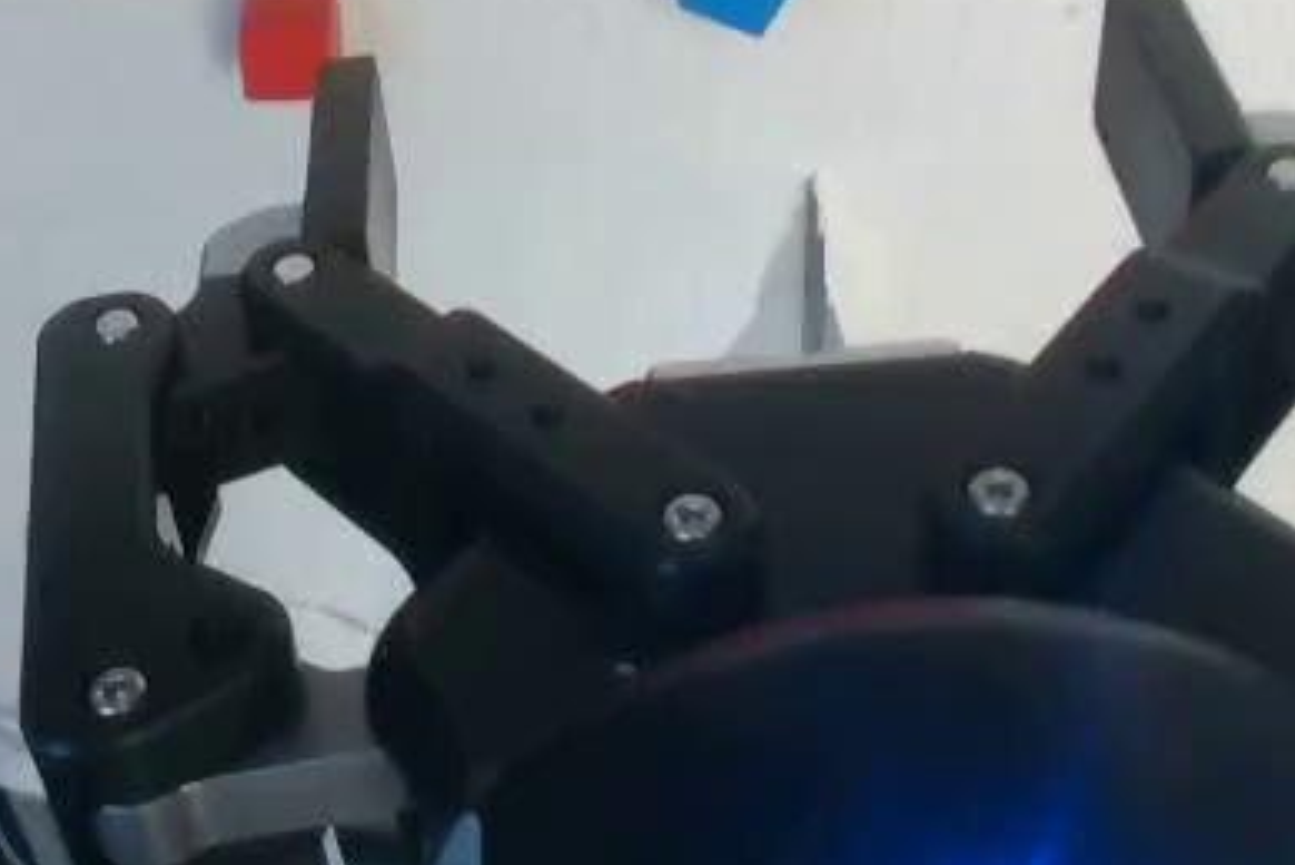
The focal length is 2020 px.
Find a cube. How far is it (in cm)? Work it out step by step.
Pixel: (292, 11)
Opposite edges: (241, 38), (338, 38)
Span in pixels = 338 - 241 = 97 px
Actual span ~ 3.1 cm
Depth = focal length * actual span / span in pixels = 2020 * 3.1 / 97 = 64.6 cm
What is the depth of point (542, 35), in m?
0.659
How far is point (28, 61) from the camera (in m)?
0.674
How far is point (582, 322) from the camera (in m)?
0.755
